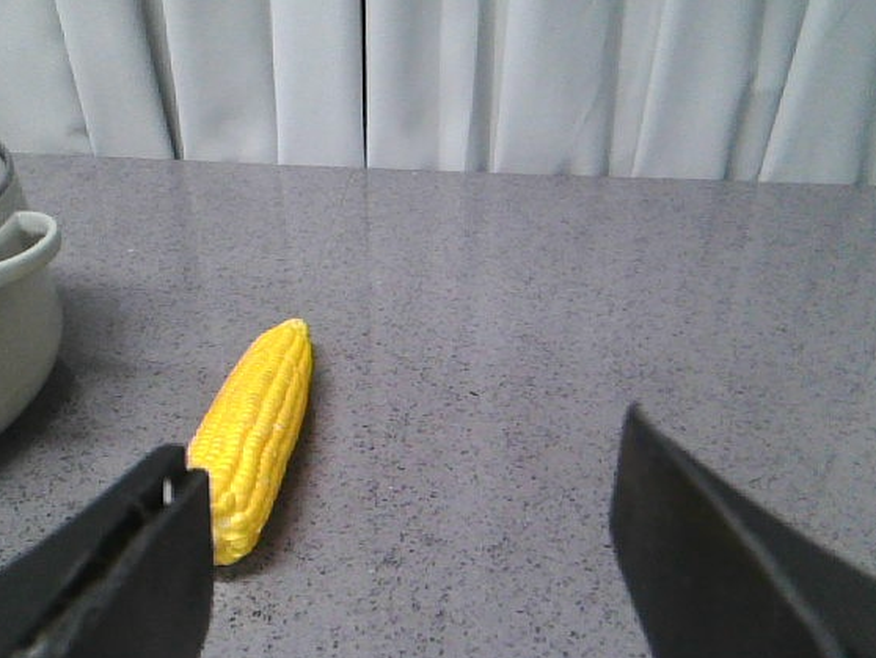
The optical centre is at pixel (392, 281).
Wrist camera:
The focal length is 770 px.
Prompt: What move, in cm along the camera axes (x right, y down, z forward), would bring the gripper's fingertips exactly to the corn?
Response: (-7.2, 4.1, 24.8)

